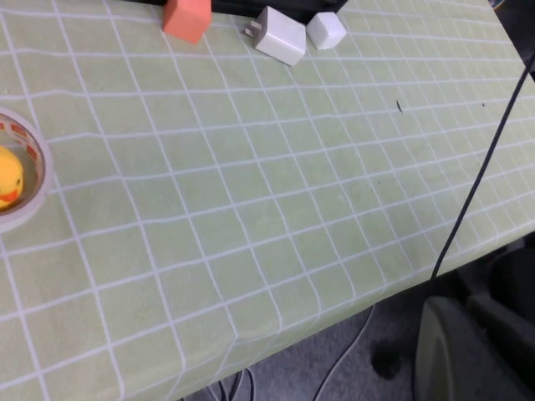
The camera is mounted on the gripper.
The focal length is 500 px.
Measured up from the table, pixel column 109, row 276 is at 0.0in.
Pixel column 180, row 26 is 0.6in above the table.
